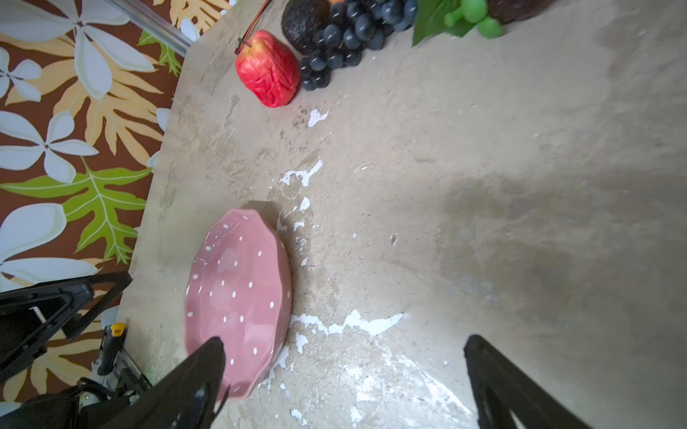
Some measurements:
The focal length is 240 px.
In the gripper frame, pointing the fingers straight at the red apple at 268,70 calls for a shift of 8.5 cm to the left and 10.2 cm up.
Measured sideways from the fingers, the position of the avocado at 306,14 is 4.0 cm to the left.
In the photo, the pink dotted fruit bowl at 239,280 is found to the left of the gripper.
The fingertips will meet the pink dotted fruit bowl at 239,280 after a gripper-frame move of 12.6 cm to the left, 11.0 cm down and 16.5 cm forward.
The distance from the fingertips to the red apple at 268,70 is 27.9 cm.
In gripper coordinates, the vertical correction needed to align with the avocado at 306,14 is 15.0 cm up.
